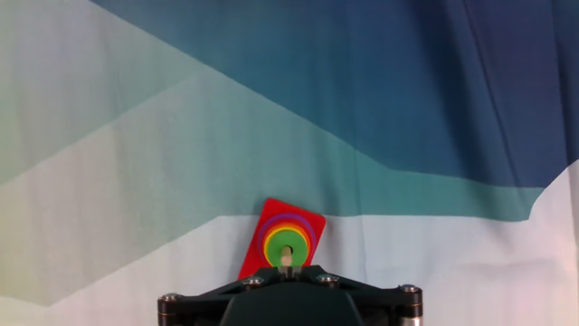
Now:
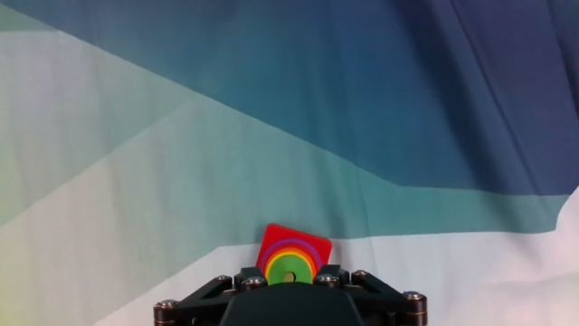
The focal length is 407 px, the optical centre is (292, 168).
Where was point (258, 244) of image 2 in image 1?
[256, 216]
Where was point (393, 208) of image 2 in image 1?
[385, 191]
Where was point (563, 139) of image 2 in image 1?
[546, 136]
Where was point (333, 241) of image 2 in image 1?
[327, 217]
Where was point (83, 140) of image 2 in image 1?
[88, 104]
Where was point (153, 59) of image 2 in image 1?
[161, 26]
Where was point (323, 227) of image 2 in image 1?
[318, 203]
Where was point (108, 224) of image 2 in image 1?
[110, 188]
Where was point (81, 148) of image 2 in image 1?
[86, 112]
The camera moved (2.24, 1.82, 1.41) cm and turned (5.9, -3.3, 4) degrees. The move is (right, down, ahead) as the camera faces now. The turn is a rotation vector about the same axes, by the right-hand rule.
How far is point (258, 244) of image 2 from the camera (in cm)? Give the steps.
Same point in image 1: (256, 216)
Lens distortion: small
Corrected for the turn = (256, 216) rotated by (-5.9, 3.3, -4) degrees = (284, 261)
Disparity in x = 284 - 258 = 26 px
Pixels from centre = 284 - 292 = -8 px
Depth = (focal length * move right - pixels from centre * move ahead) / disparity = (407 * 2.24 - (-8) * 1.41) / 26 = (911.68 - (-11.28)) / 26 = 922.96 / 26 = 35.5 cm
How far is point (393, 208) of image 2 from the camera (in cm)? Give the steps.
Same point in image 1: (385, 191)
Lens distortion: small
Corrected for the turn = (385, 191) rotated by (-5.9, 3.3, -4) degrees = (414, 227)
Disparity in x = 414 - 393 = 21 px
Pixels from centre = 414 - 292 = 122 px
Depth = (focal length * move right - pixels from centre * move ahead) / disparity = (407 * 2.24 - 122 * 1.41) / 21 = (911.68 - 172.02) / 21 = 739.66 / 21 = 35.2 cm
